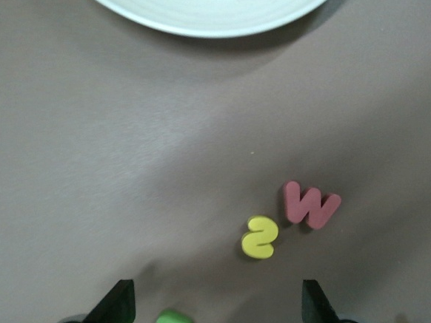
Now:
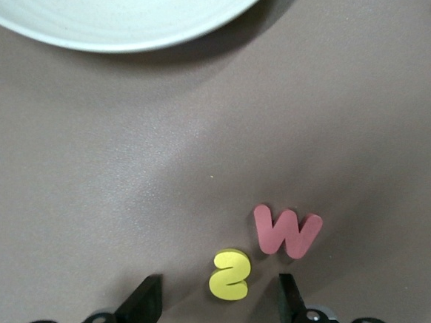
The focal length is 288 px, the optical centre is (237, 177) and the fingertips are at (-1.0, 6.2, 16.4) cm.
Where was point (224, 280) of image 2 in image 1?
[255, 240]
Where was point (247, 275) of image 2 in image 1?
[275, 238]
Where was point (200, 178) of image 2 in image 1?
[241, 153]
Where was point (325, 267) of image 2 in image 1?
[338, 239]
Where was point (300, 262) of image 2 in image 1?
[318, 233]
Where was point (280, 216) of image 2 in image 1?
[307, 193]
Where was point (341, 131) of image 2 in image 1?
[364, 127]
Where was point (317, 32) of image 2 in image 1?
[355, 37]
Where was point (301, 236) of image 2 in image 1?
[322, 210]
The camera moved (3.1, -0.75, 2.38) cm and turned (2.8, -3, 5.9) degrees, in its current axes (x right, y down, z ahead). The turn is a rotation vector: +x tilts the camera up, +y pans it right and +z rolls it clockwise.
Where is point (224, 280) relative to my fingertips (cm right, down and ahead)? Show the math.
Match in image 1: (255, 240)
Lens distortion: small
Without the rotation = (255, 240) rotated by (-2.8, 3, -5.9) degrees = (278, 252)
Parallax in x = 278 - 224 = 54 px
Pixels from centre = 278 - 237 = 41 px
Depth = (focal length · move right - pixels from centre · move ahead) / parallax = (288 · 3.1 - 41 · 2.38) / 54 = (892.8 - 97.58) / 54 = 795.22 / 54 = 14.7 cm
Right of the camera = (x - centre x) · depth / focal length = (224 - 237) · 14.7 / 288 = -0.7 cm
Down from the camera = (y - centre y) · depth / focal length = (280 - 177) · 14.7 / 288 = 5.3 cm
From the fingertips = (right, down, depth) - fingertips = (-0.7, 5.3, 14.7) - (-1.0, 6.2, 16.4) = (0.3, -0.9, -1.7) cm
Would the fingertips close on that exact spot? maybe
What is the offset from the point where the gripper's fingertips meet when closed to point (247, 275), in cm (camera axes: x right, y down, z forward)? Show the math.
Match in image 1: (275, 238)
Lens distortion: small
Without the rotation = (275, 238) rotated by (-2.8, 3, -5.9) degrees = (298, 248)
Parallax in x = 298 - 247 = 51 px
Pixels from centre = 298 - 237 = 61 px
Depth = (focal length · move right - pixels from centre · move ahead) / parallax = (288 · 3.1 - 61 · 2.38) / 51 = (892.8 - 145.18) / 51 = 747.62 / 51 = 14.7 cm
Right of the camera = (x - centre x) · depth / focal length = (247 - 237) · 14.7 / 288 = 0.5 cm
Down from the camera = (y - centre y) · depth / focal length = (275 - 177) · 14.7 / 288 = 5.0 cm
From the fingertips = (right, down, depth) - fingertips = (0.5, 5.0, 14.7) - (-1.0, 6.2, 16.4) = (1.5, -1.2, -1.7) cm
Would the fingertips close on that exact spot? maybe
